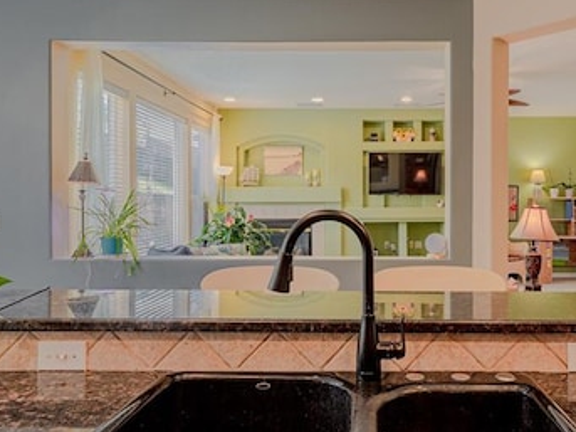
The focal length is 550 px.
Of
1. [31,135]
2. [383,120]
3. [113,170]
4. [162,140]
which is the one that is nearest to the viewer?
[31,135]

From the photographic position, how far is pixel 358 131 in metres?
7.94

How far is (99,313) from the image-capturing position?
1330 mm

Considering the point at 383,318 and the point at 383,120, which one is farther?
the point at 383,120

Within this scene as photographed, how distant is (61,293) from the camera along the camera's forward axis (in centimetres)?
166

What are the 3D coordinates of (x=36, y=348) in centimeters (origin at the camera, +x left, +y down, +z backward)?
(53, 29, -128)

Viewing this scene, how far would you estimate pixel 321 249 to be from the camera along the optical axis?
7.82 metres

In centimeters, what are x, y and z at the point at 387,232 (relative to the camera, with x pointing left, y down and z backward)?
(-150, 25, -810)

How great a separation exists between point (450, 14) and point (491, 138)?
0.86m

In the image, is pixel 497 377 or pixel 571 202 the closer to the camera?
pixel 497 377

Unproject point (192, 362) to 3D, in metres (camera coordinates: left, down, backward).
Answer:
(0.19, 0.31, -1.21)

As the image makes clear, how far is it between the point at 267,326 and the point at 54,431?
43 cm

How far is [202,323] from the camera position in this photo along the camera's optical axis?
1.21m

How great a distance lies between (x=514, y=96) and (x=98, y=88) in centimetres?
502

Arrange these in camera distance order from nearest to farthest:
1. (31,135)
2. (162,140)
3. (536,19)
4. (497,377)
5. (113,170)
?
(497,377) → (536,19) → (31,135) → (113,170) → (162,140)

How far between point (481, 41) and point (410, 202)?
15.8 feet

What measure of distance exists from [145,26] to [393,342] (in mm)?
3319

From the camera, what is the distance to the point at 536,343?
43.5 inches

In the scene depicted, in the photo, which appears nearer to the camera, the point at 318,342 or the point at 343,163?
the point at 318,342

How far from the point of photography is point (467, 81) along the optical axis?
3.44 metres

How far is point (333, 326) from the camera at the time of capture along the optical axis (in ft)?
3.79

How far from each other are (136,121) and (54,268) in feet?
6.87

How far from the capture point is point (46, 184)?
12.7 feet
